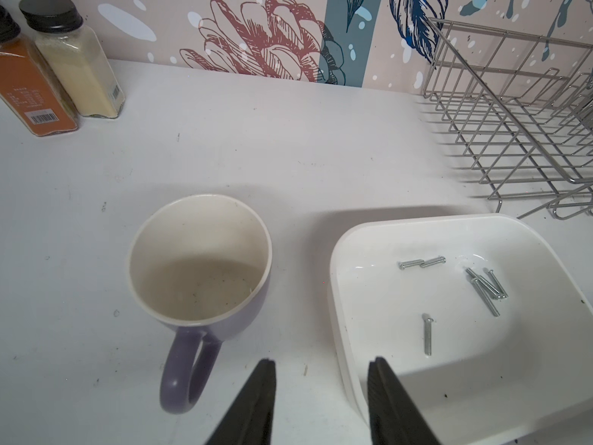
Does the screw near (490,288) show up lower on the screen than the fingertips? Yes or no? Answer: no
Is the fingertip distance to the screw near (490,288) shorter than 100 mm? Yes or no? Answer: no
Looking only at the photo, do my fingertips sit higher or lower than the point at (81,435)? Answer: higher
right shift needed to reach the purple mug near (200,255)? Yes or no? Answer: no
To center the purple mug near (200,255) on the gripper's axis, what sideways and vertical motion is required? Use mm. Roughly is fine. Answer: left by 104 mm and down by 33 mm
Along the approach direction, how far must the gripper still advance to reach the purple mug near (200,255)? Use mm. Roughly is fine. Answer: 120 mm
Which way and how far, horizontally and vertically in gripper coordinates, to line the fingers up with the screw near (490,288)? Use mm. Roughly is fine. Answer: right by 197 mm and down by 112 mm
